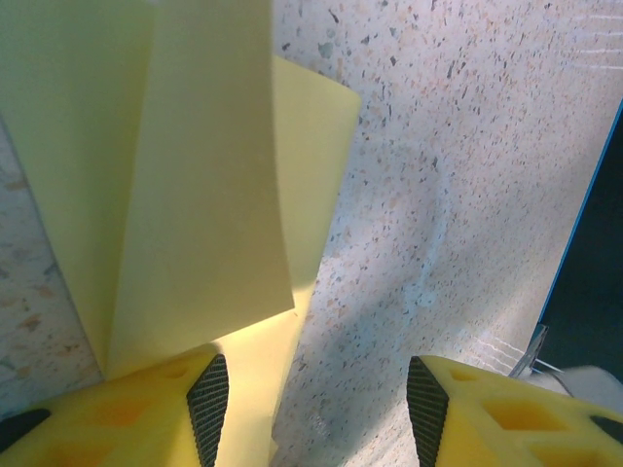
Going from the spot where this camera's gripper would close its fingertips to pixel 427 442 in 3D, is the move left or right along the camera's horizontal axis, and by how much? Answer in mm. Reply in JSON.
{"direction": "right", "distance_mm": 23}

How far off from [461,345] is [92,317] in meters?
0.248

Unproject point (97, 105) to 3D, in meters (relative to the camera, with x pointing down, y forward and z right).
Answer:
(-0.020, 0.058, -0.033)

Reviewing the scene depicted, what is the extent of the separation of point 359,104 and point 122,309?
7.5cm

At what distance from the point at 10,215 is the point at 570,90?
0.302 meters

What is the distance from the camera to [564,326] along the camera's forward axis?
1.849 ft

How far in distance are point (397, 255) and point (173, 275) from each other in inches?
3.60

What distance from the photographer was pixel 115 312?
71mm

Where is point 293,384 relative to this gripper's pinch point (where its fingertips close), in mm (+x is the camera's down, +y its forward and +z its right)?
(15, 30, -7)

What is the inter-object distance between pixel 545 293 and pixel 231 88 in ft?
1.671

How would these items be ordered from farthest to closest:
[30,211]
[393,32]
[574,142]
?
1. [574,142]
2. [393,32]
3. [30,211]

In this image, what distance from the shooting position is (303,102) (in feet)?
0.280

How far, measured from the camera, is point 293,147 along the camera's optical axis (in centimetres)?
8.8

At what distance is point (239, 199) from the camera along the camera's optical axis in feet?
0.270

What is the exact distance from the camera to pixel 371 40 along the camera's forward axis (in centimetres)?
9.6

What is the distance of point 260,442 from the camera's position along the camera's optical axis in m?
0.120

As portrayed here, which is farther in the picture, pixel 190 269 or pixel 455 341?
pixel 455 341

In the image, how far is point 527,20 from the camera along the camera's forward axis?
16.1cm

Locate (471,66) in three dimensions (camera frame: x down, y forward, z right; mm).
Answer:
(-61, 138, 59)

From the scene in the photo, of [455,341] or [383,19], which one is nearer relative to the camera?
[383,19]

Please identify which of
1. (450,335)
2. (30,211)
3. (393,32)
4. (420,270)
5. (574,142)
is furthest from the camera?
(574,142)

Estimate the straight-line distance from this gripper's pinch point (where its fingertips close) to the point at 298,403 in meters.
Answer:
0.044

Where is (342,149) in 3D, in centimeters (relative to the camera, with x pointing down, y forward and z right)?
(-2.2, 10.1, 0.8)

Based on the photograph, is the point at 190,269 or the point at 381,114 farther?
the point at 381,114

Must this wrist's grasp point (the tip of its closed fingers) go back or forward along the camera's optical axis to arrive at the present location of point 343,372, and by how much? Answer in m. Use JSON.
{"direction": "forward", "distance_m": 0.053}

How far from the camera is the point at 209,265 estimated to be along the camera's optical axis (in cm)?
8.3
